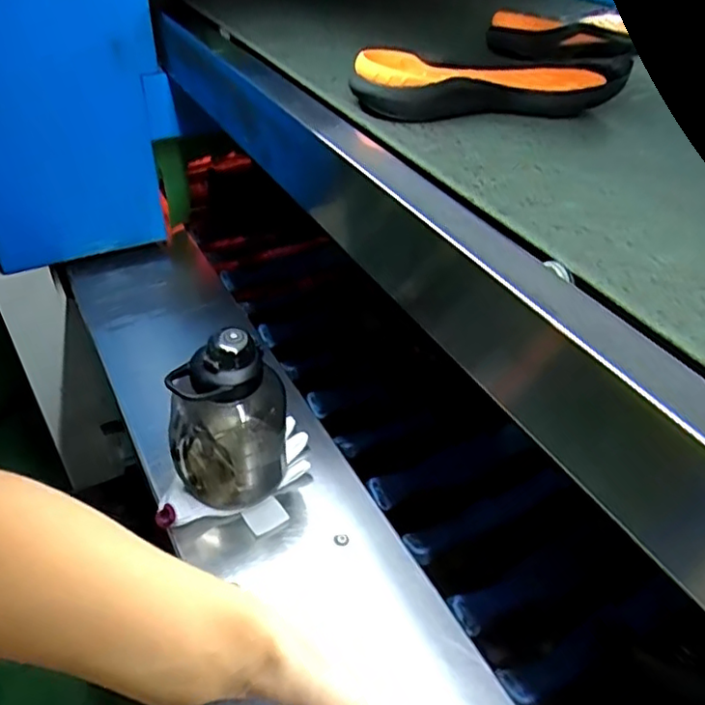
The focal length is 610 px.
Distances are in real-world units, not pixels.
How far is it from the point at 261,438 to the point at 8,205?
25.69 inches

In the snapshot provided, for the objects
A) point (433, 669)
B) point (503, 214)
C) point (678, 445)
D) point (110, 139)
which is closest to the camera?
point (503, 214)

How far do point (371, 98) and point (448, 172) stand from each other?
124mm

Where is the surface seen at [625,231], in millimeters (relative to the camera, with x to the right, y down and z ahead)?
(204, -91, 461)

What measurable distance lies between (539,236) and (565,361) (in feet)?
1.036

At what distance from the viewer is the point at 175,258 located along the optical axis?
43.37 inches

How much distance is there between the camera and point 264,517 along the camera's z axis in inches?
28.89

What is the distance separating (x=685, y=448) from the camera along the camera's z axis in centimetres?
71.5

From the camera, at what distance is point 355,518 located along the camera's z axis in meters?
0.733

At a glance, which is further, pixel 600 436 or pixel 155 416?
pixel 155 416

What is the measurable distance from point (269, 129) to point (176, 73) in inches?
12.01

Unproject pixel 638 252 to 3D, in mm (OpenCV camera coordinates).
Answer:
(204, -71, 439)

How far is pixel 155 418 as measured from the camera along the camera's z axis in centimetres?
87.3

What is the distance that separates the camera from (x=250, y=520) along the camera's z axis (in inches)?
28.64

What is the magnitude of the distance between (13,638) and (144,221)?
0.974 metres

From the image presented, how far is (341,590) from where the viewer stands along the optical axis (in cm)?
67.8

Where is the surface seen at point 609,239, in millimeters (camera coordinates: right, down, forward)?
(188, -82, 450)

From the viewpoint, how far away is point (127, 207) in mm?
1097

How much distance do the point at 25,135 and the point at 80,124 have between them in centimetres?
7.8

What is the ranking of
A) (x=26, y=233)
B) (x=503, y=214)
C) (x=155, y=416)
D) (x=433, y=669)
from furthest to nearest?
(x=26, y=233) → (x=155, y=416) → (x=433, y=669) → (x=503, y=214)

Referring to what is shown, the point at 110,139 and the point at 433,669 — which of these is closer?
the point at 433,669

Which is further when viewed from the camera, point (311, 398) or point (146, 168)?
point (146, 168)

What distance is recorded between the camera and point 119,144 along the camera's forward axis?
3.301ft
